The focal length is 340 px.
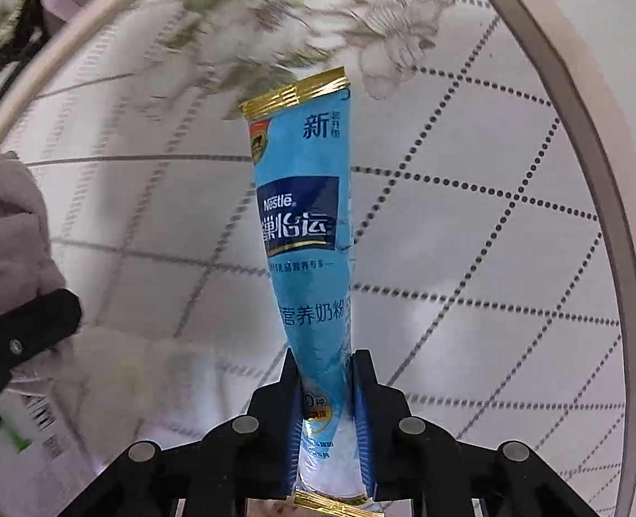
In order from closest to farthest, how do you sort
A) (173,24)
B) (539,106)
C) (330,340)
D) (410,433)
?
(410,433)
(330,340)
(539,106)
(173,24)

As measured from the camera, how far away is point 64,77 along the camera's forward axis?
176 millimetres

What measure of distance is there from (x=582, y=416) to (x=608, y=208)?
0.435ft

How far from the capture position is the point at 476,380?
16.2 centimetres

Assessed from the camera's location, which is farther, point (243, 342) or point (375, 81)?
point (243, 342)

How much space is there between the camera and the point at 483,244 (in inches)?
6.08

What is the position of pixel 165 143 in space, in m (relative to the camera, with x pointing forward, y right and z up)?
(0.171, -0.086, 0.065)

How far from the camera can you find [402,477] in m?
0.063

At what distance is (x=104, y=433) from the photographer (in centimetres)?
16.6

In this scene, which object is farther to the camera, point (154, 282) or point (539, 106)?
point (154, 282)

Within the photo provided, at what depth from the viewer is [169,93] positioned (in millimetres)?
167

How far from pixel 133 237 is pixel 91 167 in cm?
6.0

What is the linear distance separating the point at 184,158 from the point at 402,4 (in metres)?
0.148

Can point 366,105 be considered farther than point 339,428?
Yes

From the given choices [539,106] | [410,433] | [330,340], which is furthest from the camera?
[539,106]

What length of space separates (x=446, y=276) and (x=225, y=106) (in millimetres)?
143

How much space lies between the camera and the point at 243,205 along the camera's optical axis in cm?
16.9

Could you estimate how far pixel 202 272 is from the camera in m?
0.176

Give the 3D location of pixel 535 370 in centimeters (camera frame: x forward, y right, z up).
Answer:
(15.6, 12.3, -6.3)

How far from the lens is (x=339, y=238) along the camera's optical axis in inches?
3.62

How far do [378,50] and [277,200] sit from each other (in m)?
0.117

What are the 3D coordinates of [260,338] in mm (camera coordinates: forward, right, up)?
(176, -31, -42)

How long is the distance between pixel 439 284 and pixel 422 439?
10.2 centimetres
